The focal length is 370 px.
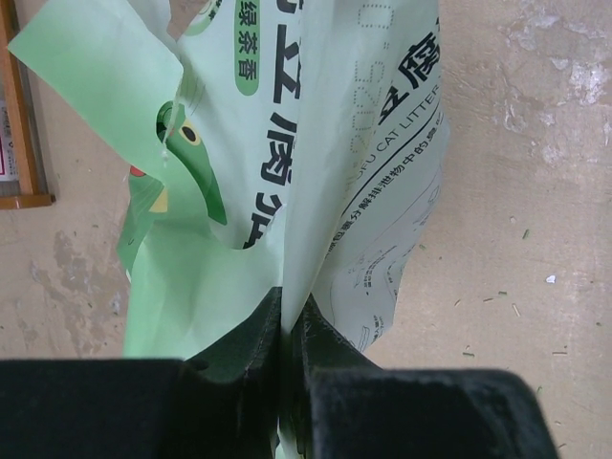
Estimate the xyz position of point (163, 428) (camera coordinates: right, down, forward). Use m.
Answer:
(-0.013, 0.017, 0.032)

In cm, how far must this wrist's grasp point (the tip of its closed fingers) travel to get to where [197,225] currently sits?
6.0

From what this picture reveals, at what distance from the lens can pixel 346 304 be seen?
0.558 ft

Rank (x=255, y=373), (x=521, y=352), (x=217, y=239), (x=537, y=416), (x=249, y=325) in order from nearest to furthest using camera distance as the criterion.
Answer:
(x=537, y=416)
(x=255, y=373)
(x=249, y=325)
(x=217, y=239)
(x=521, y=352)

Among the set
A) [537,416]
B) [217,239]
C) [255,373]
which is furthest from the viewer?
[217,239]

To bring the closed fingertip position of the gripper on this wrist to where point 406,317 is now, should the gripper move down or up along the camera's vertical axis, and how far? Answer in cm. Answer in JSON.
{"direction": "down", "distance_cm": 3.9}

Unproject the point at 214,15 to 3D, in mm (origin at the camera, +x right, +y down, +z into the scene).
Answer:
(-37, -84, 143)

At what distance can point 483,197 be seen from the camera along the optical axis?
24.8cm

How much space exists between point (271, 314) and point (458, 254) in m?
0.188

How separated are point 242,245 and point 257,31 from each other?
9.1cm

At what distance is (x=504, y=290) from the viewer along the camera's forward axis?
0.839 feet

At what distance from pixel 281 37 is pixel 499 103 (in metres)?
0.165

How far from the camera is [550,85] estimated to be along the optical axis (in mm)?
225

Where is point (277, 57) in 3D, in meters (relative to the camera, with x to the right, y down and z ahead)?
(-0.012, -0.065, 0.137)

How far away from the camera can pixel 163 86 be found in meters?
0.170

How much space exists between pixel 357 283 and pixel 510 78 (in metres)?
0.169

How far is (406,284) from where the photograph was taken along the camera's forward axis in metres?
0.274

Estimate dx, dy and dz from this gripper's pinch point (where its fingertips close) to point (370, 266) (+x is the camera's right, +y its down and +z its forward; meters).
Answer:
(0.035, -0.010, 0.017)

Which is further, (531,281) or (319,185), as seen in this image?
(531,281)

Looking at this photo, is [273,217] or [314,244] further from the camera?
[273,217]

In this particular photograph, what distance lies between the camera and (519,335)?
25.9 cm

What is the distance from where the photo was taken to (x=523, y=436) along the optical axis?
30 mm

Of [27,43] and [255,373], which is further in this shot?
[27,43]

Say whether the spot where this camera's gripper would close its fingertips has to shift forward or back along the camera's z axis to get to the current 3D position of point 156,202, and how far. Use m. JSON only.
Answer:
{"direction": "forward", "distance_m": 0.028}

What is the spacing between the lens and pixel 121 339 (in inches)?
14.30

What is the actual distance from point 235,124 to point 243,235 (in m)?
0.050

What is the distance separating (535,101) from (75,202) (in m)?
0.383
